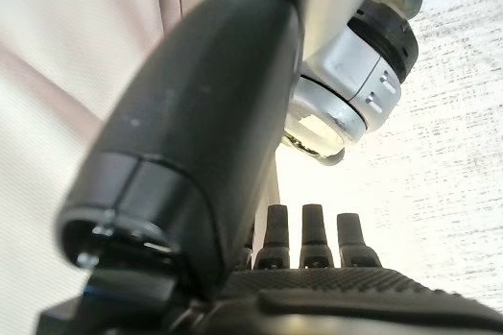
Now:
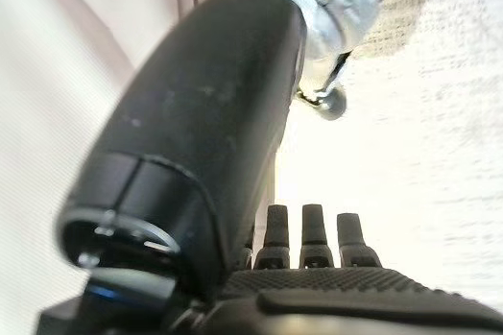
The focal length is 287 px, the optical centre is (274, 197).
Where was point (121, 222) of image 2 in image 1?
on the gripper
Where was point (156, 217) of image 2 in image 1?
on the gripper
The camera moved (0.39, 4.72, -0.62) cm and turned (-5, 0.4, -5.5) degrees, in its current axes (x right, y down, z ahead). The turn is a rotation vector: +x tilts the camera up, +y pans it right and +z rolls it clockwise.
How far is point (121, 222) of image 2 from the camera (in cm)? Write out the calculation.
Match in image 1: it moves with the camera, so can't triangulate
Estimated depth ≈ 5.1 cm
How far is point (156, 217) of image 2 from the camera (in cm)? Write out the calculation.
Match in image 1: it moves with the camera, so can't triangulate
Estimated depth ≈ 5.1 cm
